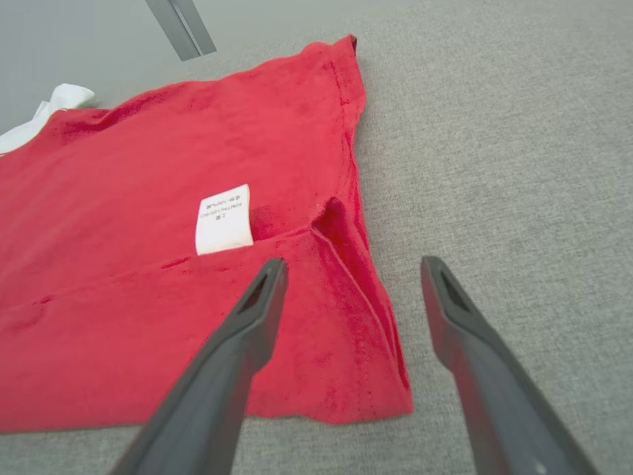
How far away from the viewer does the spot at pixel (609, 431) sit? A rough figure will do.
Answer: The depth is 10 centimeters.
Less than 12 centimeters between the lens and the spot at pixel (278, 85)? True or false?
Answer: false
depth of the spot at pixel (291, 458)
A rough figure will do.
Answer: About 12 centimeters.
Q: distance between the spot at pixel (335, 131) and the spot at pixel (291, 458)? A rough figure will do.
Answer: It's about 16 centimeters.
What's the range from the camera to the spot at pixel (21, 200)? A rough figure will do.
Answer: It's roughly 26 centimeters from the lens.
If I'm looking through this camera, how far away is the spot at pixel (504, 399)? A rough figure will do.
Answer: It's about 6 centimeters away.
